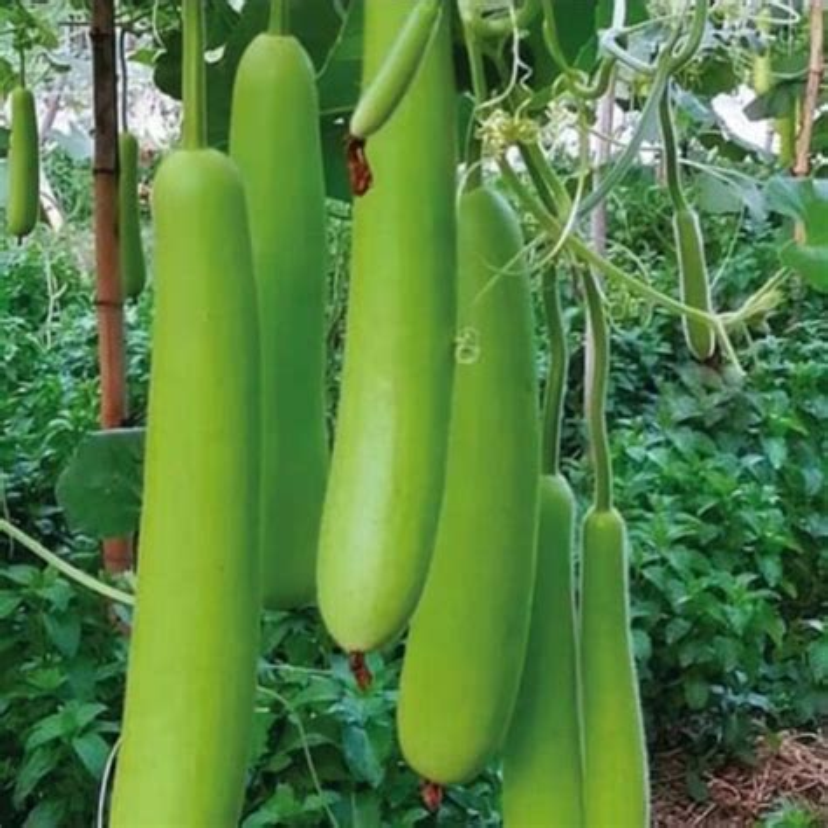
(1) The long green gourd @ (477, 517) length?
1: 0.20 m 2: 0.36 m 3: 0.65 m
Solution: 2
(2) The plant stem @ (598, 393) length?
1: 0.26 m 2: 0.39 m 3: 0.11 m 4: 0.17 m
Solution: 4
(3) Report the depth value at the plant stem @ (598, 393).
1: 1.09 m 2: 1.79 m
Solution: 2
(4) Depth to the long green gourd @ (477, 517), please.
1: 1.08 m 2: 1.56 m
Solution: 2
